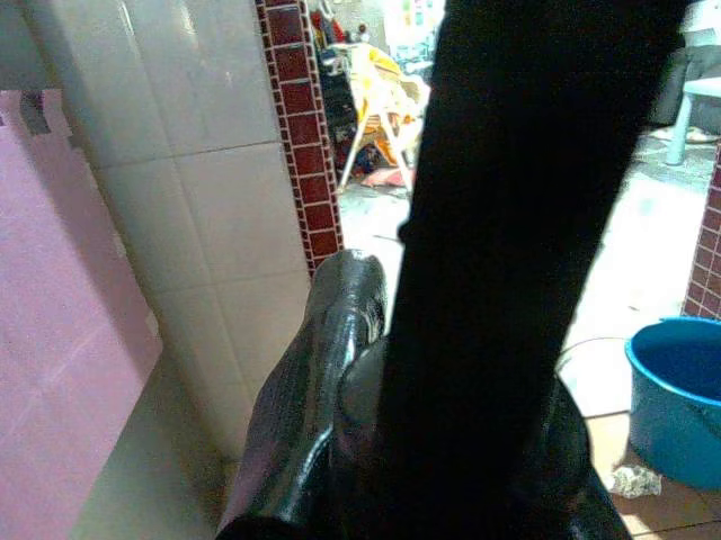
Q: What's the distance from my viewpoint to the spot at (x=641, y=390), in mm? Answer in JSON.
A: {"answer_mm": 888}
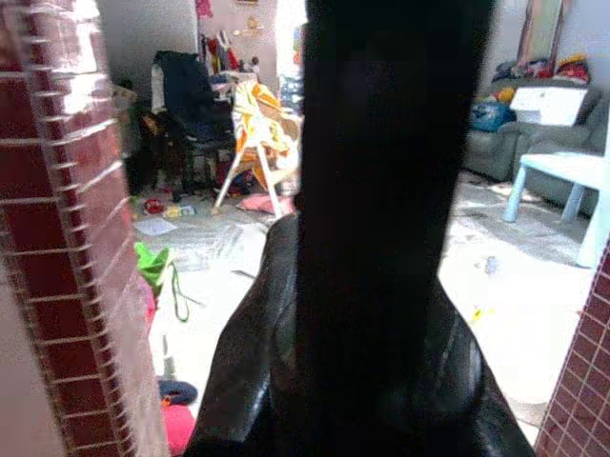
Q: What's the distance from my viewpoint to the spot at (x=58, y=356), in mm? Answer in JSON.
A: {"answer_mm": 412}
